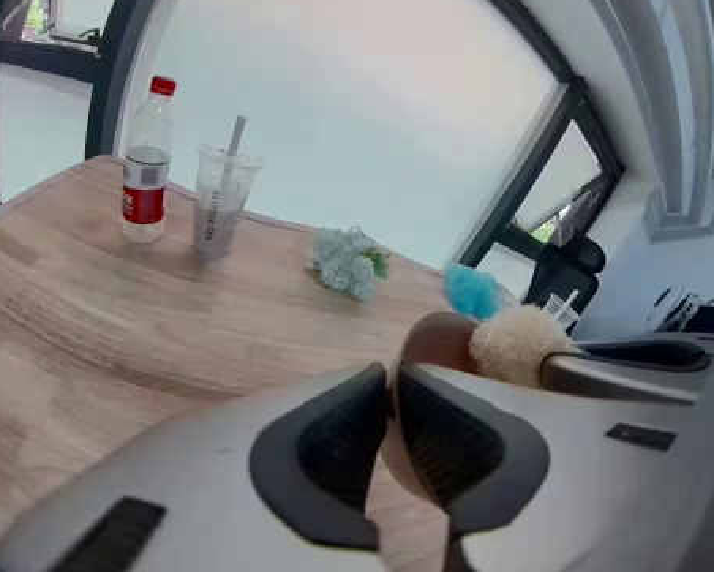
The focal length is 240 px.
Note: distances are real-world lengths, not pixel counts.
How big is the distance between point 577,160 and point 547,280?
2.964 feet

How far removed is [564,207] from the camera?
132.2 cm

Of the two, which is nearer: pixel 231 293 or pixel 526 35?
pixel 231 293

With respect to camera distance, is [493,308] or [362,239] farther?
[493,308]

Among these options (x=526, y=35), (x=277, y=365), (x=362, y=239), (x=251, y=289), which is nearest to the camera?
(x=277, y=365)

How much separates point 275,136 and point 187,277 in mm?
619

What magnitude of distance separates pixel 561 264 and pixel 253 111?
149.8 centimetres

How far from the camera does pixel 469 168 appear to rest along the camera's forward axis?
877 mm

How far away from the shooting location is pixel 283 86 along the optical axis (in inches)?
22.54

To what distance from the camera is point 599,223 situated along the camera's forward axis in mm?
1119

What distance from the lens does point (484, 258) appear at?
3.989ft

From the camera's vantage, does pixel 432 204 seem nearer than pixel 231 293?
No

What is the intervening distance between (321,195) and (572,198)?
1.789 m

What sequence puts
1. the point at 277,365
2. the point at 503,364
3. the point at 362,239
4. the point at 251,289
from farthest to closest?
the point at 362,239 > the point at 251,289 > the point at 277,365 > the point at 503,364

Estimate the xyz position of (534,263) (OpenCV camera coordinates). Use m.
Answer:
(1.206, -0.115, 1.354)

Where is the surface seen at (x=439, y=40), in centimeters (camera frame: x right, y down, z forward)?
(26.9, -83.9, 51.5)

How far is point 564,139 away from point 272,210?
1598 mm

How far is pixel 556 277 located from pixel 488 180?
2.009 feet

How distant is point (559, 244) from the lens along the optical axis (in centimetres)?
92.0

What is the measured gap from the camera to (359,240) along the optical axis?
1.272ft

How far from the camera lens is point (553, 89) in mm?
641

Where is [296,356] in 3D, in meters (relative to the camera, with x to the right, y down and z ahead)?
(-0.074, 0.086, 0.291)

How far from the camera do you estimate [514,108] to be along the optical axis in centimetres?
70.8
